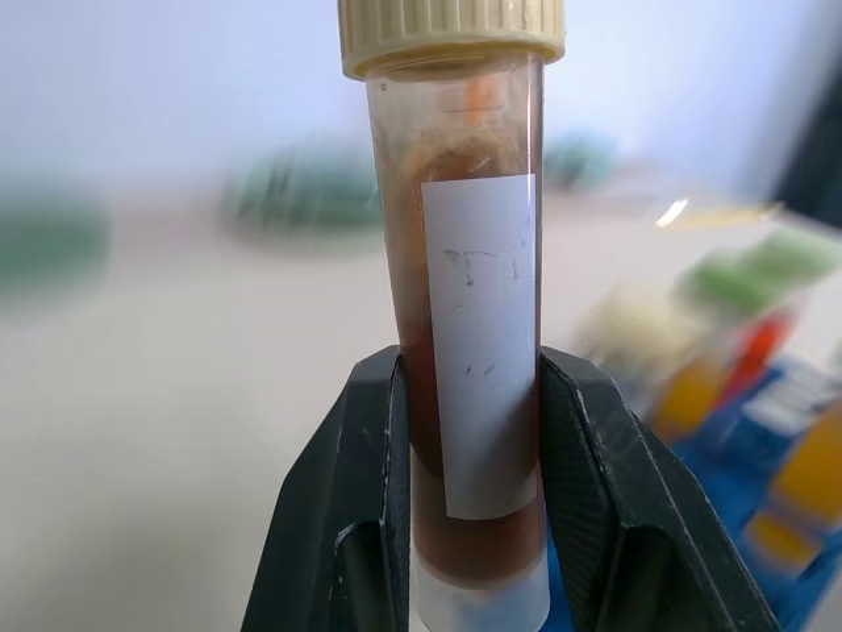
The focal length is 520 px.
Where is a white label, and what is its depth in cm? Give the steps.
Pixel: (480, 341)
Opposite edges: (435, 352), (536, 344)
Size in the image = √((536 − 435)² + (352 − 344)²) = 101 px
Physical size ≈ 1.6 cm
Distance from the camera = focal length × physical size ÷ size in the image = 520 × 1.6 ÷ 101 = 8.2 cm
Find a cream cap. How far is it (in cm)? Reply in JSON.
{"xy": [450, 33], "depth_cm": 6.4}
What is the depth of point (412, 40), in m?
0.07
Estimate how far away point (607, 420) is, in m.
0.07
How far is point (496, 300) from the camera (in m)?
0.08
